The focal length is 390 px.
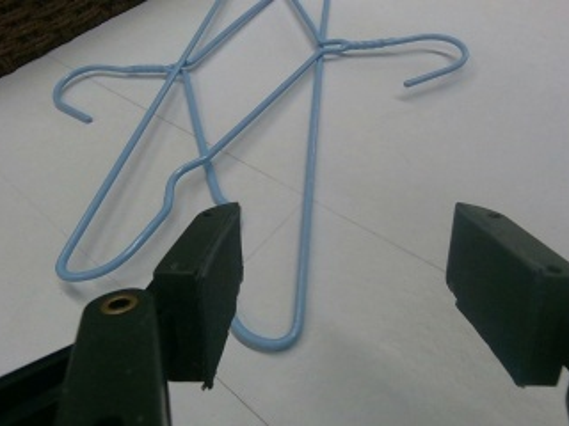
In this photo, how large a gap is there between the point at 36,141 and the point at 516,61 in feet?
1.067

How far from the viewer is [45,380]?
0.214 feet

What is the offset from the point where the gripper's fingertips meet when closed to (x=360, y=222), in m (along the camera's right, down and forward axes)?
(0.021, -0.002, 0.077)

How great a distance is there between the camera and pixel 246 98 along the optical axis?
26.4 cm

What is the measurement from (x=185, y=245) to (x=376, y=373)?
0.328 feet

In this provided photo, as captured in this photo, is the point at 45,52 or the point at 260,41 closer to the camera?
the point at 260,41

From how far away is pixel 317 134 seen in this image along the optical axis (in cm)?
23.2

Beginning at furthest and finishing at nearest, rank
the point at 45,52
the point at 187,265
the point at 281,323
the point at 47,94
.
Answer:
the point at 45,52
the point at 47,94
the point at 281,323
the point at 187,265

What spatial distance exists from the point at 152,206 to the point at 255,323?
0.093 metres

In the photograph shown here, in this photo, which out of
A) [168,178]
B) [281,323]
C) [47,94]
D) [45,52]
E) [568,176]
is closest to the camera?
[281,323]

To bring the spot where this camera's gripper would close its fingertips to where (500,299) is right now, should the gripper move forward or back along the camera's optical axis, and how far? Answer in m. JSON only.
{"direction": "back", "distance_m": 0.034}

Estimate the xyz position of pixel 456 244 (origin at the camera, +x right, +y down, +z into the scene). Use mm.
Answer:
(43, 8, 95)

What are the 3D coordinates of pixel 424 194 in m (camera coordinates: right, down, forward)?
(0.071, -0.010, 0.193)

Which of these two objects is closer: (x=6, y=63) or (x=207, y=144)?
(x=207, y=144)

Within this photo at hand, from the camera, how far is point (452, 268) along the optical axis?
0.319 feet

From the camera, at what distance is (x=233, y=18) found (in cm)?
33.8

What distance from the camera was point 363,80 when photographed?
25.8 cm

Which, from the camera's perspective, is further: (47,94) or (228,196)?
(47,94)

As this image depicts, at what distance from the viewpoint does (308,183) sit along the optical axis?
0.681 feet

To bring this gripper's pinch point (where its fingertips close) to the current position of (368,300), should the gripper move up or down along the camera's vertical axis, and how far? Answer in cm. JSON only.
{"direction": "down", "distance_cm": 3.1}

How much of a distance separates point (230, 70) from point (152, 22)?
0.118 m

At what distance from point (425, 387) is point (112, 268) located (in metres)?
0.146

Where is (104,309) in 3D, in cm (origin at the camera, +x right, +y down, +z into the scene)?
(-3.0, 1.6, 6.8)

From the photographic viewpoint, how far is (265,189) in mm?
211

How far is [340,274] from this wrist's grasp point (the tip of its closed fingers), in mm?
66

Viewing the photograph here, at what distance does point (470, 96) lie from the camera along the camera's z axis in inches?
9.16

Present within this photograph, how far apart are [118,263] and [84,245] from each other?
32 mm
